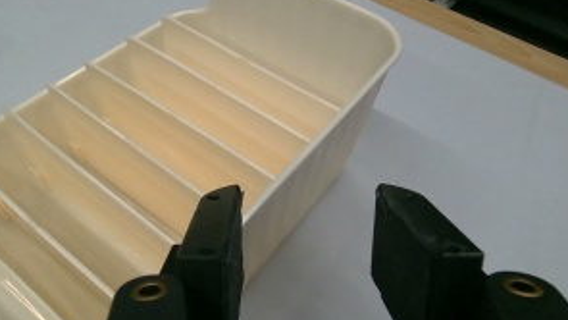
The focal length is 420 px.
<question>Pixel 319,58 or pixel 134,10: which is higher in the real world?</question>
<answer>Pixel 319,58.</answer>
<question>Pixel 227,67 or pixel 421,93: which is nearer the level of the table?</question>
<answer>Pixel 421,93.</answer>
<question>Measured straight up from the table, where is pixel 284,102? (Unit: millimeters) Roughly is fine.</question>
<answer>Approx. 55 mm.</answer>
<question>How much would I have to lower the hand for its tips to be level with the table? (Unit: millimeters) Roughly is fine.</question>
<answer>Approx. 114 mm.</answer>
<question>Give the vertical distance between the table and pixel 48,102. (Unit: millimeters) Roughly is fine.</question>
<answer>Approx. 48 mm.</answer>
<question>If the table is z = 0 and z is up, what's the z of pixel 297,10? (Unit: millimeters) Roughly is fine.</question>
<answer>Approx. 80 mm.</answer>
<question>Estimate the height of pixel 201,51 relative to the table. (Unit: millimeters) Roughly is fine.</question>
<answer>Approx. 54 mm.</answer>
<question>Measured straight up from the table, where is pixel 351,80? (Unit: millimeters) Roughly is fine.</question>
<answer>Approx. 61 mm.</answer>
